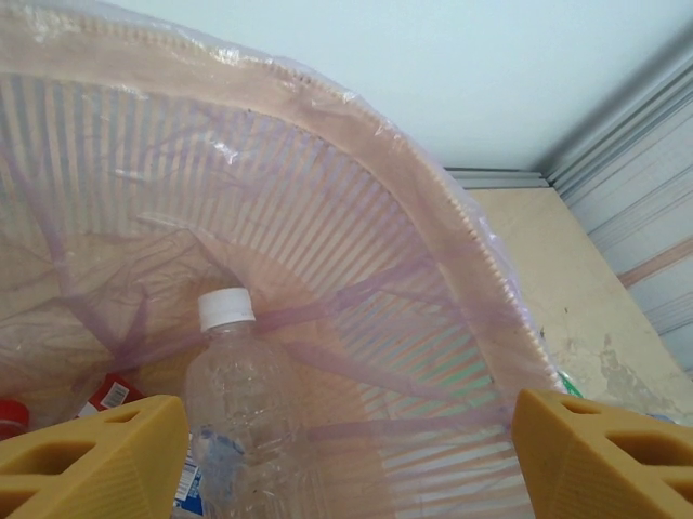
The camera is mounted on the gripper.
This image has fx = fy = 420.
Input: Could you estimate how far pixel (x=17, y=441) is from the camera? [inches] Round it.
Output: 3
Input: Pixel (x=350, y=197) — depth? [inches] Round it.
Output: 7
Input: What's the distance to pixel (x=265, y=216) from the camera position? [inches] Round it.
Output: 9
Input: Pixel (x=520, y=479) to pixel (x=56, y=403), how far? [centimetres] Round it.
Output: 31
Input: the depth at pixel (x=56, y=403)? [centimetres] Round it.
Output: 30
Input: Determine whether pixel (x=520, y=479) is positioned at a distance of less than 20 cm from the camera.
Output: Yes.
